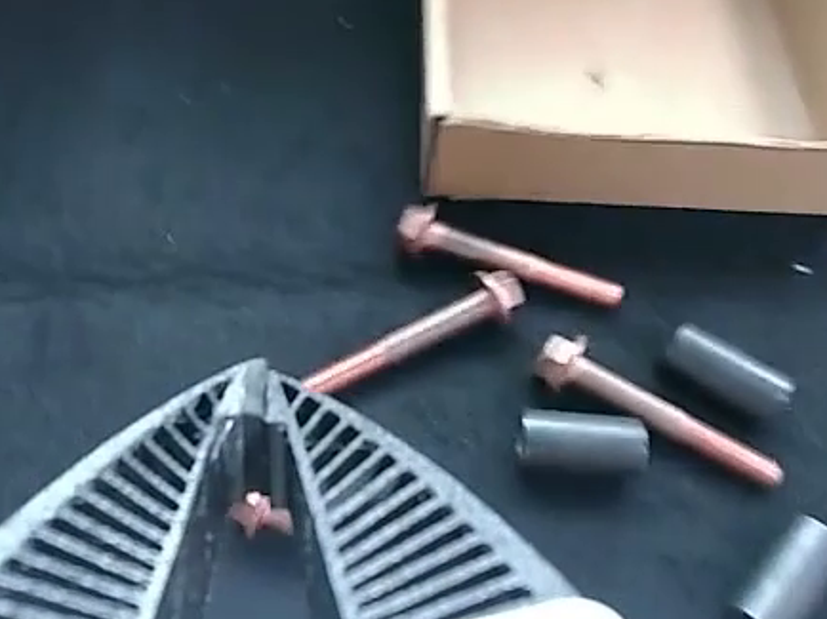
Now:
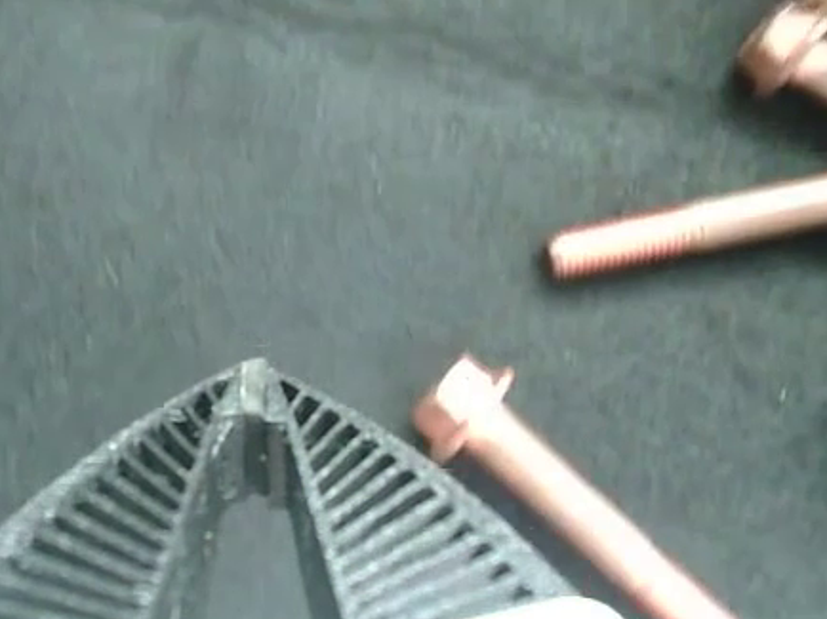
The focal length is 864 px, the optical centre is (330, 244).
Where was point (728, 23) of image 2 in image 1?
[388, 222]
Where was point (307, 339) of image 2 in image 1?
hidden
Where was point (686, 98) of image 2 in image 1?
[372, 274]
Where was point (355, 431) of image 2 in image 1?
on the gripper
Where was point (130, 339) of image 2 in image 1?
hidden
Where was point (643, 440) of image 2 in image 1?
hidden
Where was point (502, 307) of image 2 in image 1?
hidden
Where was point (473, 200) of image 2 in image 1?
hidden
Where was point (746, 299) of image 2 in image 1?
[432, 388]
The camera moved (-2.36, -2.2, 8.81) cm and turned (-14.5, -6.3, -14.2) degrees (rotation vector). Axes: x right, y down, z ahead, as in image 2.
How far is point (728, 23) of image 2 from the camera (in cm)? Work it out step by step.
Match in image 1: (388, 222)
Lens distortion: small
Corrected for the turn = (388, 222) rotated by (14.5, 6.3, 14.2) degrees = (520, 25)
Disparity in x = 520 - 728 = -208 px
Pixels from centre = 520 - 330 = 190 px
Depth = (focal length * move right - pixels from centre * move ahead) / disparity = (864 * (-2.36) - 190 * 8.81) / (-208) = (-2039.04 - 1673.9) / (-208) = -3712.94 / (-208) = 17.9 cm
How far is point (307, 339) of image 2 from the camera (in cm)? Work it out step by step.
Match in image 1: hidden, so can't triangulate
Depth by eye ≈ 15.6 cm
